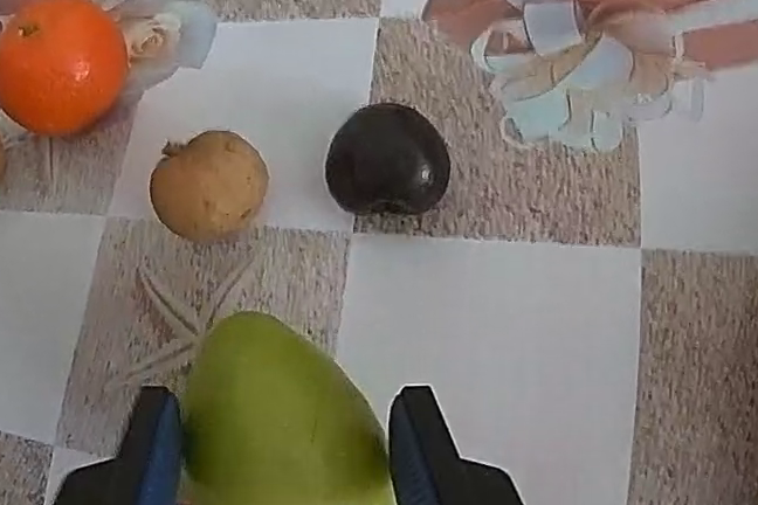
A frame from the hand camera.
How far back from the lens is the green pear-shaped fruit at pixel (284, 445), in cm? 10.5 cm
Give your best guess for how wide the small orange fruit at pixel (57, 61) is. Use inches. 1.5 in
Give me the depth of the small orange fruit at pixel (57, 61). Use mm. 176 mm
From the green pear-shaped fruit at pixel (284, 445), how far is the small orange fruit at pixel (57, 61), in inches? 4.7 in
